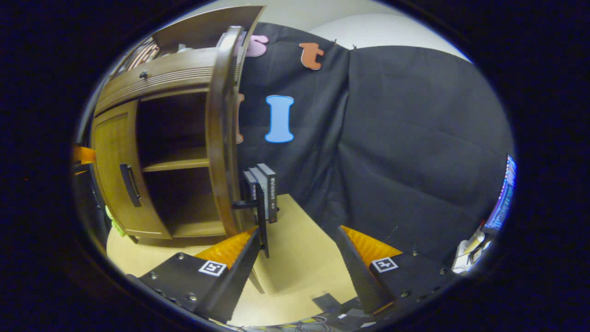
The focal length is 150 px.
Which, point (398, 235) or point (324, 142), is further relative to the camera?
point (324, 142)

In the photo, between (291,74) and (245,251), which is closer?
(245,251)

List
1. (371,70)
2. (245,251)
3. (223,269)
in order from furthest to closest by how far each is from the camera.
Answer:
(371,70) → (245,251) → (223,269)

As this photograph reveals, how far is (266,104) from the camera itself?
2.221 ft

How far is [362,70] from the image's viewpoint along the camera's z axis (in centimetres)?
67.9

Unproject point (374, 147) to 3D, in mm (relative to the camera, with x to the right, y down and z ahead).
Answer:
(422, -131, 711)

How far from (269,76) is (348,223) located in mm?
1086

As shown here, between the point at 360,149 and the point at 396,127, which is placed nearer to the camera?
the point at 396,127

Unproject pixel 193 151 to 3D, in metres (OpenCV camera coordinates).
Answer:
(-0.360, -0.073, 0.431)

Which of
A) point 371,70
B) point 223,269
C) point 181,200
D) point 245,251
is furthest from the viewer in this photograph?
point 371,70

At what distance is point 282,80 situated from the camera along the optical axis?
668 mm

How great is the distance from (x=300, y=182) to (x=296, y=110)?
479 millimetres

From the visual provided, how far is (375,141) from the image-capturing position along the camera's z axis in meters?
0.702

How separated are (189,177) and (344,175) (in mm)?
866

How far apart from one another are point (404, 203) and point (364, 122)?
0.540 metres

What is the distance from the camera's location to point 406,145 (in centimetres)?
55.8

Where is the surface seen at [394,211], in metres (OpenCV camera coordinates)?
(0.510, 0.249, 0.615)

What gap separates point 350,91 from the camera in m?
0.785

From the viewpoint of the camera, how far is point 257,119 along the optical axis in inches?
26.90

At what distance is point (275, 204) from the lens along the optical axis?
56.0 cm

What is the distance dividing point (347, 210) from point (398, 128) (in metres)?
0.638

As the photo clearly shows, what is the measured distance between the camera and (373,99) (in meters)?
0.671

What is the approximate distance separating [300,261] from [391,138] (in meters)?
0.728
